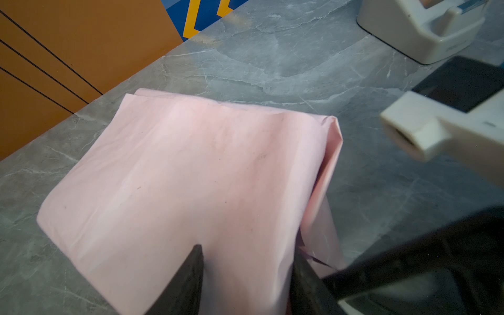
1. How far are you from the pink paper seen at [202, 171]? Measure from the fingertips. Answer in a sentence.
The gap from the gripper tips to the pink paper seen at [202, 171] is around 5.3 centimeters.
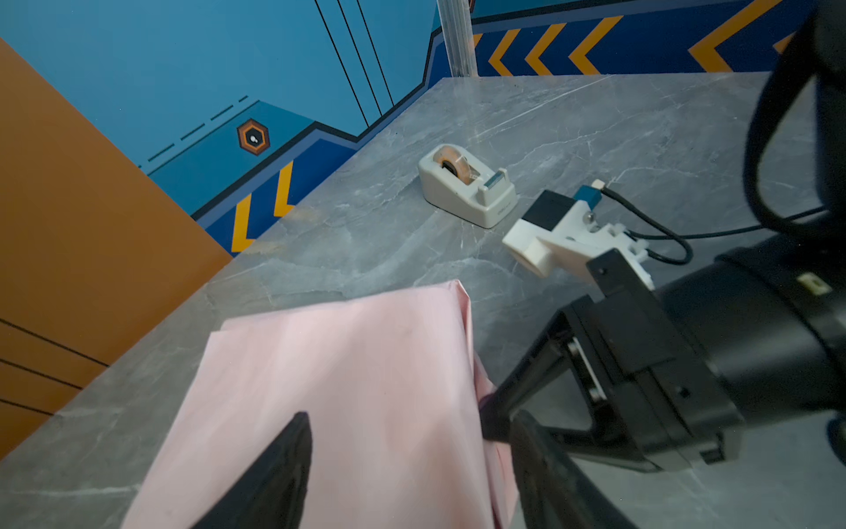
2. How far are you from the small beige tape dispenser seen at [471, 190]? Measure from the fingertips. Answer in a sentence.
The gap from the gripper tips to the small beige tape dispenser seen at [471, 190] is around 27.2 centimeters.
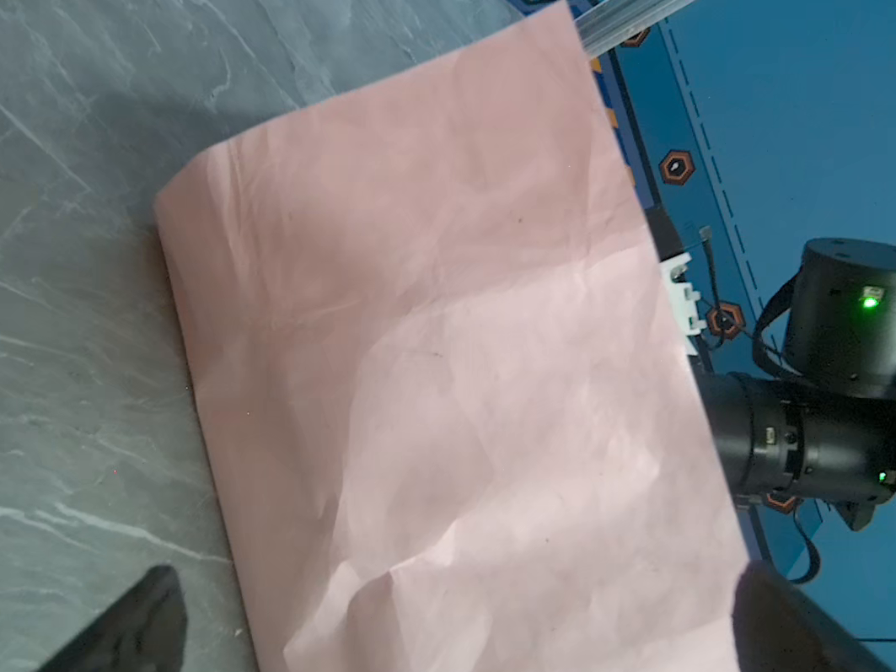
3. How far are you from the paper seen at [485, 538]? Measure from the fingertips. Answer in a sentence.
The gap from the gripper tips to the paper seen at [485, 538] is around 9.7 centimeters.
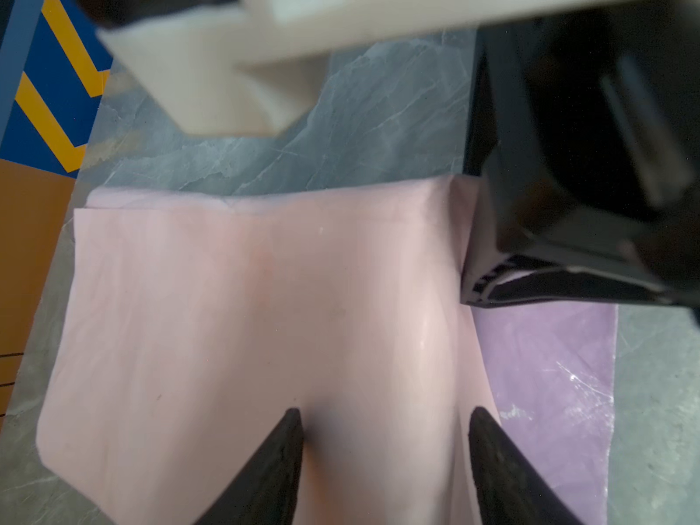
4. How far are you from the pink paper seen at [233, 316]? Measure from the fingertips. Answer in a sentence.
The gap from the gripper tips to the pink paper seen at [233, 316] is around 6.6 centimeters.
